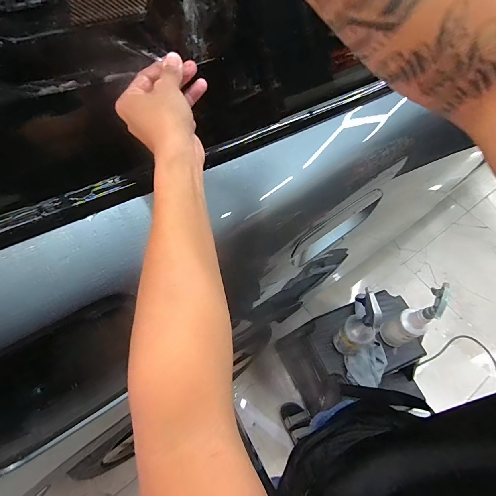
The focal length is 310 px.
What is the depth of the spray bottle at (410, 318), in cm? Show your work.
Opposite edges: (380, 338), (449, 289)
Actual span ≈ 25.3 cm
Apparent span = √((449 - 380)² + (338 - 289)²) = 85 px
Depth = focal length · actual span / apparent span = 310 · 25.3 / 85 = 92.3 cm
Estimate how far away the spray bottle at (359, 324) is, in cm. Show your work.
Opposite edges: (374, 293), (340, 354)
Actual span ≈ 20.4 cm
Apparent span = √((374 - 340)² + (354 - 293)²) = 70 px
Depth = focal length · actual span / apparent span = 310 · 20.4 / 70 = 90.3 cm
